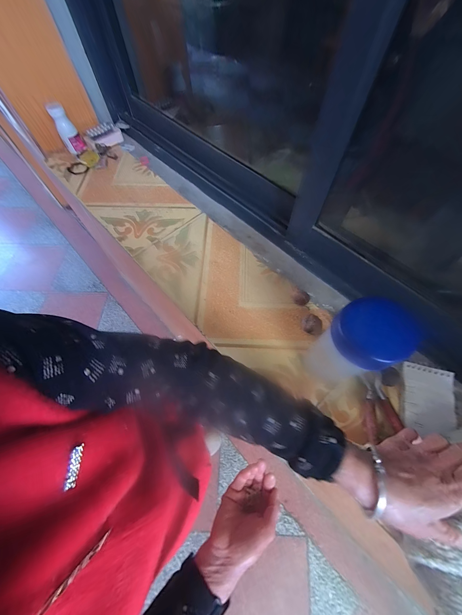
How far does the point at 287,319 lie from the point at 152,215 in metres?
0.426

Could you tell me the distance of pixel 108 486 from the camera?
202mm

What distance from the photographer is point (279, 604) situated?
104.9cm

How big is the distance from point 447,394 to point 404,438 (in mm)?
159

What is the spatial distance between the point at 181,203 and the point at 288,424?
572 millimetres

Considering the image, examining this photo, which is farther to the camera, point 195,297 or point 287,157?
point 287,157

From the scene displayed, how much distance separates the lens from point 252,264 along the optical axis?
1.681ft

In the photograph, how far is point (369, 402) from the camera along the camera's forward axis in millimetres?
379

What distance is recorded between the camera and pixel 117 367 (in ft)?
0.646

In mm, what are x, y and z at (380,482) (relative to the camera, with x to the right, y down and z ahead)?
(152, 178, 237)

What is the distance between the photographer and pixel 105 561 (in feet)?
0.614

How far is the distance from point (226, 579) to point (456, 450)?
0.323m

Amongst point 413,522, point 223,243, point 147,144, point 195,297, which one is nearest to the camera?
point 413,522

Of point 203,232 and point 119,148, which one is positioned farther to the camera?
point 119,148

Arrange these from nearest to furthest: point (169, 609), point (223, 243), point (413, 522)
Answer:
point (413, 522) < point (169, 609) < point (223, 243)

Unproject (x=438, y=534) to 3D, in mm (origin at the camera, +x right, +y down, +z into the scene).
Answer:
(210, 231, 236)

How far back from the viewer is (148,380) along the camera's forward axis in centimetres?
21.6

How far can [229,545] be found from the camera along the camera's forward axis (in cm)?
32.1

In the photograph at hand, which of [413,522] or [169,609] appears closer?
[413,522]

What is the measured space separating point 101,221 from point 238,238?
1.152 feet

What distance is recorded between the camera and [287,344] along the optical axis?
430 millimetres

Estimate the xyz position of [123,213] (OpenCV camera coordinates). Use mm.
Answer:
(-279, -245, 604)

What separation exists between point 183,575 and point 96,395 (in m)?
0.310
